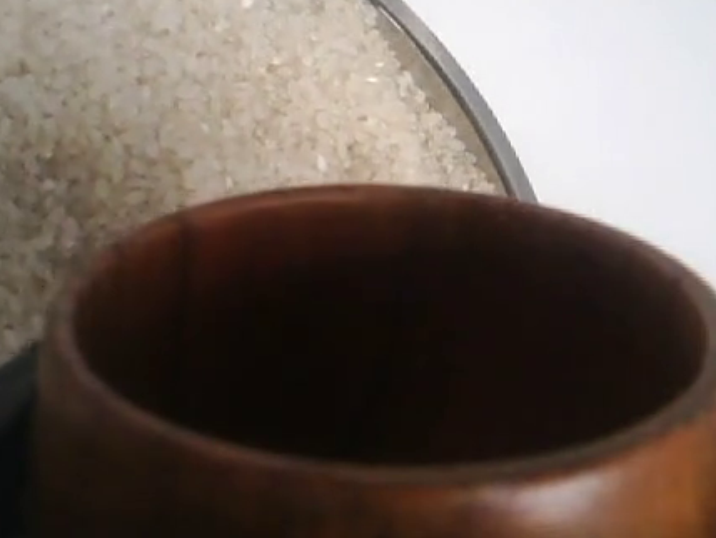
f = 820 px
Pixel x=591, y=197 has a depth from the camera of 29.7 cm.
The depth of pixel x=114, y=50 exceeds that of the wooden cup located at x=388, y=488 by 13.2 cm.
Along the camera's viewing axis, pixel x=2, y=298 is 17.9 cm out.
Pixel x=444, y=37 and pixel x=65, y=448 differ in depth, and the closer of them is pixel x=65, y=448.
